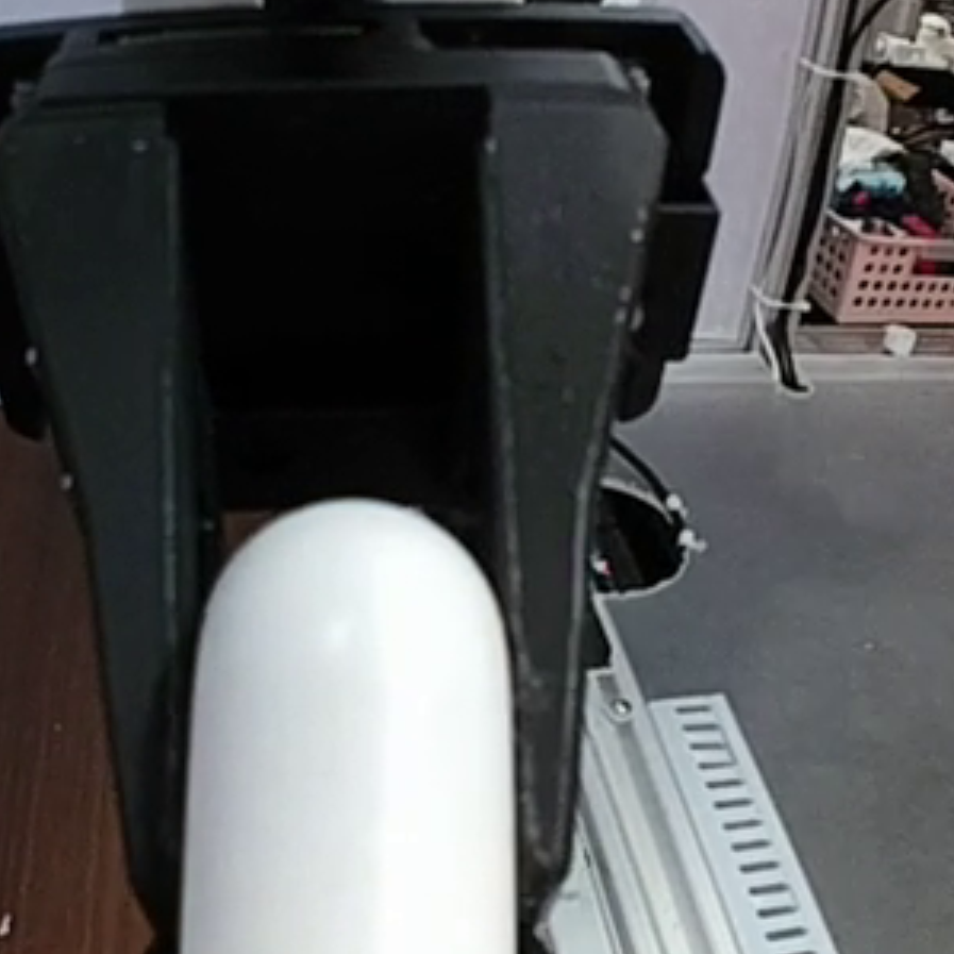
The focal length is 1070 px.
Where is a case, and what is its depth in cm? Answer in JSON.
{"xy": [349, 831], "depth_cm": 6.6}
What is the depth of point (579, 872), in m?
0.386
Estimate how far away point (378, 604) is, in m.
0.075
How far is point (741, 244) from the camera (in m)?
0.709
